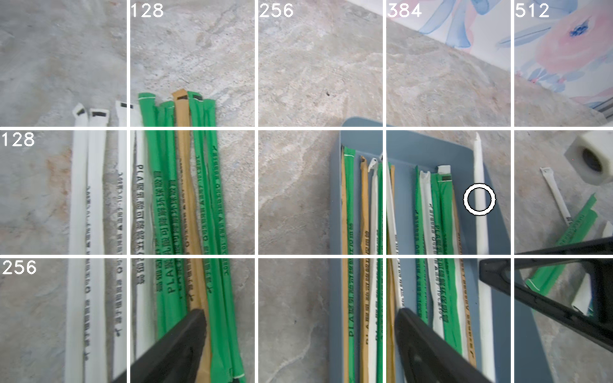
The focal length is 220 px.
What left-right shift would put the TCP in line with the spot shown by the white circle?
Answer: right: 156 mm
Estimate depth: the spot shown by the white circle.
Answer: 190 mm
